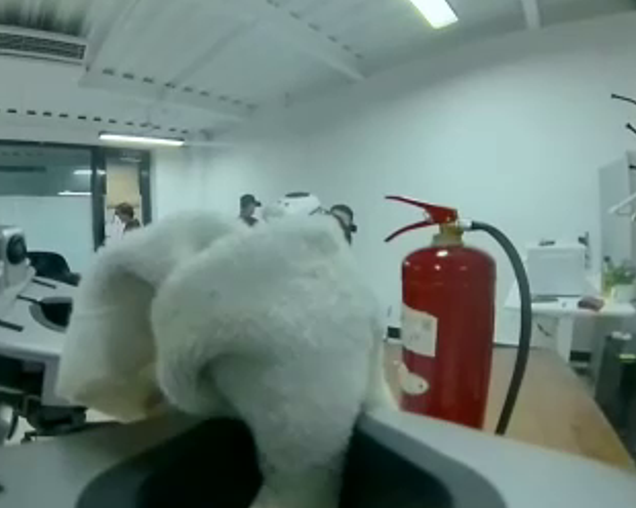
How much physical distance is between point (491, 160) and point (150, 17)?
10.052 feet

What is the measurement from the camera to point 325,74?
3.23m

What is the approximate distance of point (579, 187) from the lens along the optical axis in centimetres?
194.7

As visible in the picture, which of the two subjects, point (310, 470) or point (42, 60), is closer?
point (310, 470)

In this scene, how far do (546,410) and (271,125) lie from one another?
4014mm

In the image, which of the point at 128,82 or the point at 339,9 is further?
the point at 128,82

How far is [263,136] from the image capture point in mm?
3938

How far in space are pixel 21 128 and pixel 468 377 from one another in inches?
202.62

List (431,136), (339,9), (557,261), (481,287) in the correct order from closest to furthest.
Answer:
(481,287), (557,261), (339,9), (431,136)

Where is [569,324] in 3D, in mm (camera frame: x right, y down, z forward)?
(1225, 356, 1280)

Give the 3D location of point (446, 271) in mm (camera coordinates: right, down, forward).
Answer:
(158, 22, 369)

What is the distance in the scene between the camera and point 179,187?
4551mm

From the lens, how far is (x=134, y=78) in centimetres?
279.6

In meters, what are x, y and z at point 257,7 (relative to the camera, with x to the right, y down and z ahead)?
(-0.434, -1.863, 1.895)

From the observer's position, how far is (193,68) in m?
2.82

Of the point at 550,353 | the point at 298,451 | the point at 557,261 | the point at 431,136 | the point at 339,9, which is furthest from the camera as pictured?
the point at 431,136

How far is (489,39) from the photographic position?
2.18 m

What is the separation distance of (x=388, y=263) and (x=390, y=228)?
0.35 m

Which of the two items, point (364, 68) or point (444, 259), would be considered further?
point (364, 68)

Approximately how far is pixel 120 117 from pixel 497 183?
4708 mm

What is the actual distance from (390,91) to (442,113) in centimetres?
60.1

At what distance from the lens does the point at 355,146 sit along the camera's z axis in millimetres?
3132

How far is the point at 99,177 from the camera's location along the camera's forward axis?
152.55 inches
